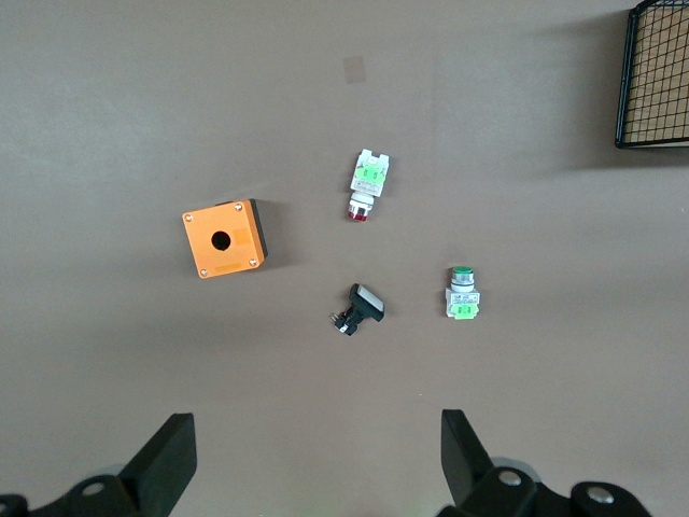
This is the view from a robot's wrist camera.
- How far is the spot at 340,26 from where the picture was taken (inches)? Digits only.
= 18.9
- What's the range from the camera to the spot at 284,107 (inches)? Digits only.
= 19.6
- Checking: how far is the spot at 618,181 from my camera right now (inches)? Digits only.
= 20.7
